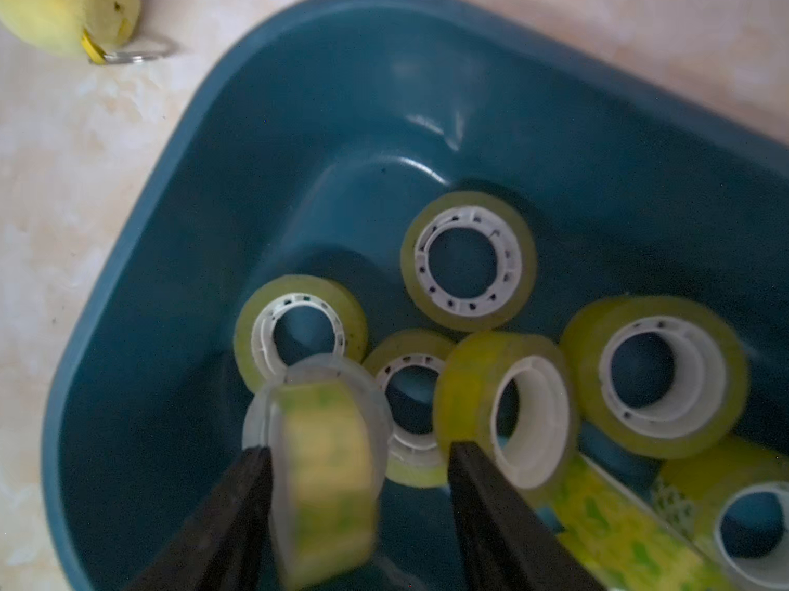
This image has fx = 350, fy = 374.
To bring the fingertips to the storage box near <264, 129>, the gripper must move twenty-nine millimetres to the left, seventy-seven millimetres up and fifty-five millimetres forward.
